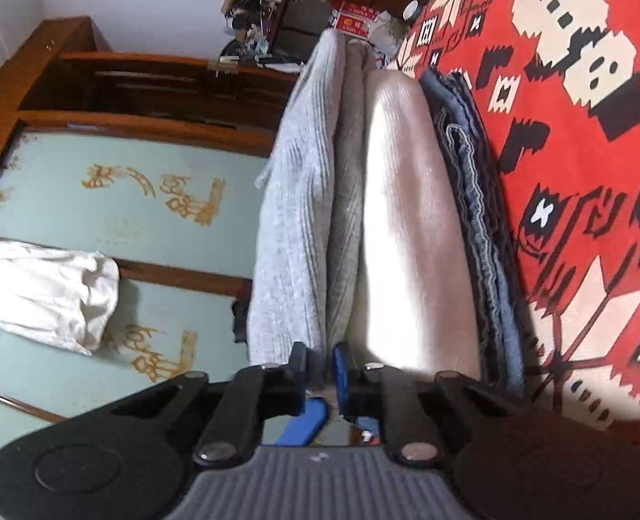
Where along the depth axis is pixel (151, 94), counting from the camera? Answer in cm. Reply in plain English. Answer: By my estimate, pixel (151, 94) is 220 cm from the camera.
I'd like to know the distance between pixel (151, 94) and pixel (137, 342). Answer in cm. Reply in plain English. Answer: Pixel (137, 342) lies at a distance from pixel (151, 94) of about 188 cm.
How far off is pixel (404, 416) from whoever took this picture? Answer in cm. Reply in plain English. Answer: Seen from the camera, pixel (404, 416) lies at a depth of 7 cm.
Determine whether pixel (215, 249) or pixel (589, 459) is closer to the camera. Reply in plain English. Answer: Of the two, pixel (215, 249) and pixel (589, 459), the one nearest the camera is pixel (589, 459).
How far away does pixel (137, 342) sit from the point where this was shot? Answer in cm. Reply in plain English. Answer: Relative to the camera, pixel (137, 342) sits at a depth of 139 cm.
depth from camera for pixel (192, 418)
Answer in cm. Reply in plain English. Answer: Pixel (192, 418) is at a depth of 7 cm.
